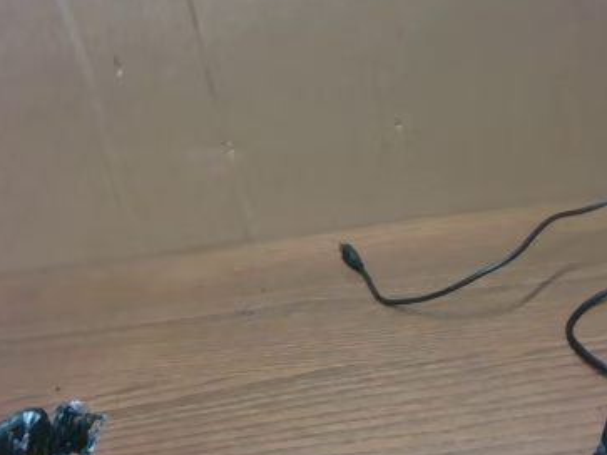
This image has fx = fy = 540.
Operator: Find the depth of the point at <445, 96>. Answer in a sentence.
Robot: The z-distance from the camera to the point at <445, 96> is 0.57 meters.
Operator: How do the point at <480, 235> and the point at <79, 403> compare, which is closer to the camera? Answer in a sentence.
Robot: For the point at <480, 235> versus the point at <79, 403>, closer to the camera is the point at <79, 403>.
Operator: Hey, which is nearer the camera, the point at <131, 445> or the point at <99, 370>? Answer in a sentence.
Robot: Looking at the point at <131, 445> and the point at <99, 370>, what sits nearer the lens is the point at <131, 445>.
